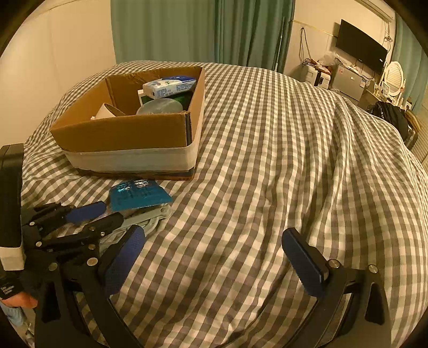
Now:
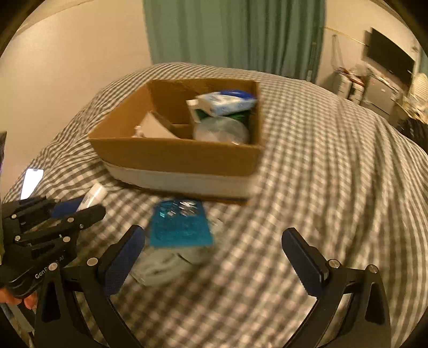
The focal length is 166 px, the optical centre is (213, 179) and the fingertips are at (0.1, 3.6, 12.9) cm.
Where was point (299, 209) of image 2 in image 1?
[246, 180]
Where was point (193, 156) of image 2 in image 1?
[131, 131]
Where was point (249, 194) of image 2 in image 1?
[193, 169]
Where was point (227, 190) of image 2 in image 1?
[169, 165]
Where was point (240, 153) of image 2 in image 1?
[169, 122]
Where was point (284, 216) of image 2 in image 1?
[230, 188]
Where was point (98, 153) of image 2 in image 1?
[58, 143]
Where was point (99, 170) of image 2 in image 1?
[63, 163]
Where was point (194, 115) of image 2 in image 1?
[141, 102]
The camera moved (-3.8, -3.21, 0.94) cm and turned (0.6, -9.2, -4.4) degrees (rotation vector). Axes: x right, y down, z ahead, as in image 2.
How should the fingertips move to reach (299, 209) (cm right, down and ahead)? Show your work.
Match in image 1: (246, 180)
Lens distortion: too large to triangulate
Estimated depth ~ 20.2 cm
Right of the camera ~ 11.7 cm
Down from the camera ~ 4.0 cm
From the fingertips = (right, down, depth) - fingertips = (11.7, 4.0, 20.2) - (0.1, 3.6, 12.9) = (11.6, 0.4, 7.3) cm
Between the fingers? no
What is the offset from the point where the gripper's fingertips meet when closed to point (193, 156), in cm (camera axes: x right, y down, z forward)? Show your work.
Match in image 1: (131, 131)
Lens distortion: too large to triangulate
Estimated depth ~ 15.3 cm
Right of the camera = (x - centre x) * depth / focal length = (193 - 213) * 15.3 / 166 = -1.8 cm
Down from the camera = (y - centre y) * depth / focal length = (156 - 179) * 15.3 / 166 = -2.1 cm
From the fingertips = (right, down, depth) - fingertips = (-1.8, -2.1, 15.3) - (0.1, 3.6, 12.9) = (-1.9, -5.7, 2.4) cm
Between the fingers? no
